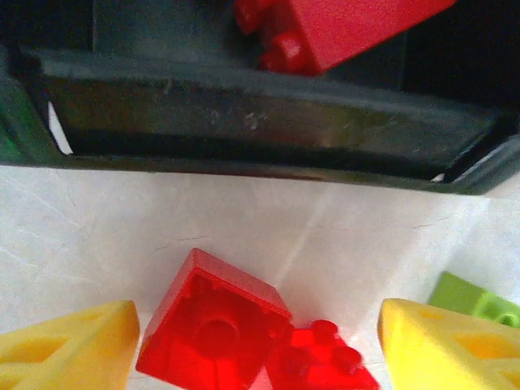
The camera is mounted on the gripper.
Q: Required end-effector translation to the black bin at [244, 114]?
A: The displacement from the fingertips to the black bin at [244, 114] in the end-effector frame is 0.3 cm left, 5.9 cm up and 0.5 cm back.
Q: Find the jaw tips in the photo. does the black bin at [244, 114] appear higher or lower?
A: In the photo, the black bin at [244, 114] appears higher than the jaw tips.
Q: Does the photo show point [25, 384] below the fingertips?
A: Yes.
